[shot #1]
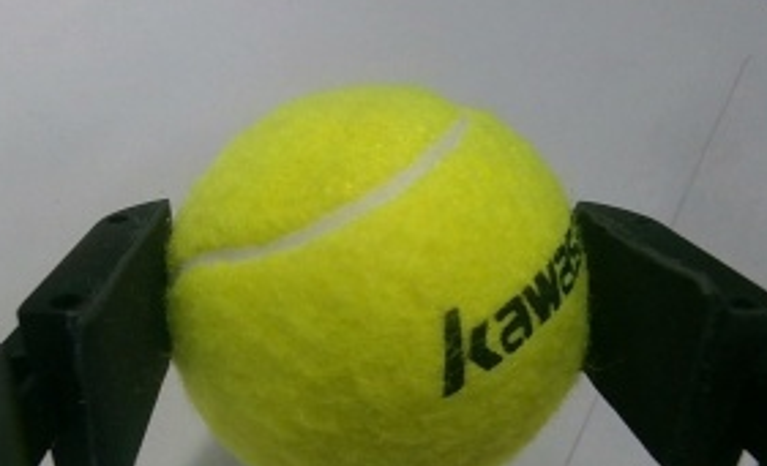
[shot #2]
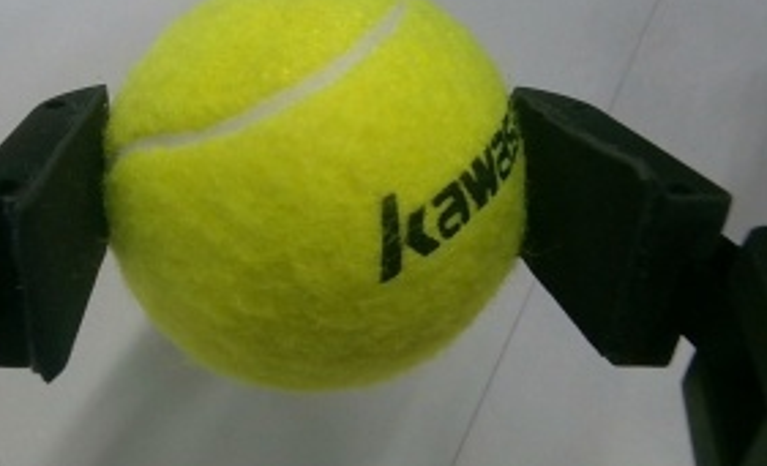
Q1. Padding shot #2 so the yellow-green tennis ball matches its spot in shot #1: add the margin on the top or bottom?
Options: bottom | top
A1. top

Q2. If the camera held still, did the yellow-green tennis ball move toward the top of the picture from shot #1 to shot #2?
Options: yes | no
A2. yes

